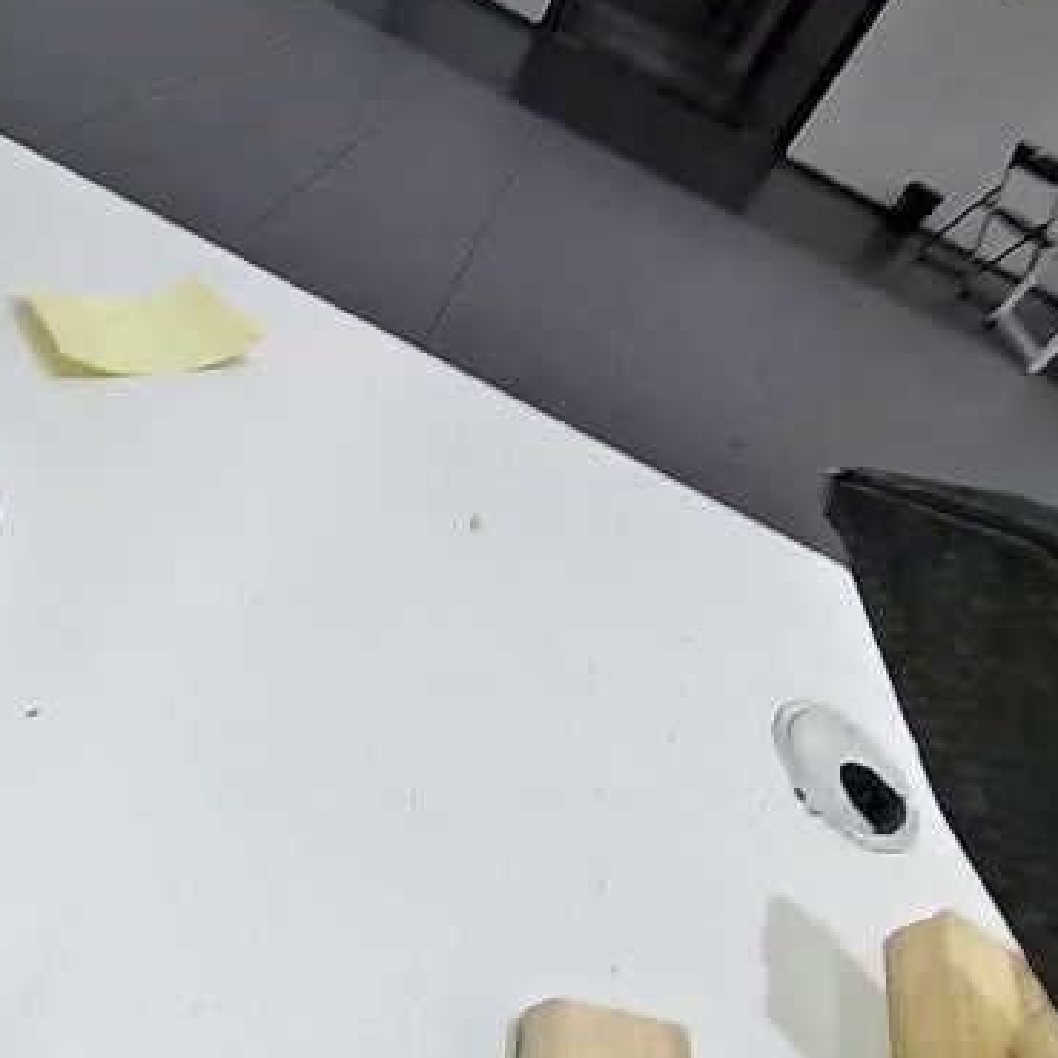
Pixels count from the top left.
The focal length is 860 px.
<question>Could you tell me how long the yellow sticky note at (176, 328) is in the real world?
a: 8.4 centimeters
b: 3.9 centimeters
c: 18.4 centimeters
d: 1.8 centimeters</question>
<answer>a</answer>
<question>I want to know how far the yellow sticky note at (176, 328) is from the camera.
a: 50.8 centimeters
b: 36.1 centimeters</question>
<answer>b</answer>
